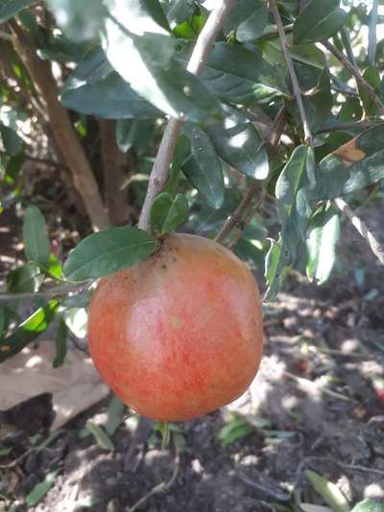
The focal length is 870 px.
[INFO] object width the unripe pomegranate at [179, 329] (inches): 3.1
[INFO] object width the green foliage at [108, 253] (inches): 0.7
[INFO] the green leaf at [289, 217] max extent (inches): 2.7
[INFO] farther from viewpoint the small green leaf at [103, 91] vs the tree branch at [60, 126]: tree branch
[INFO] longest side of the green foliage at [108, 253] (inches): 1.6
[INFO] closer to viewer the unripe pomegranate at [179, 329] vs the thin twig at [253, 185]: unripe pomegranate
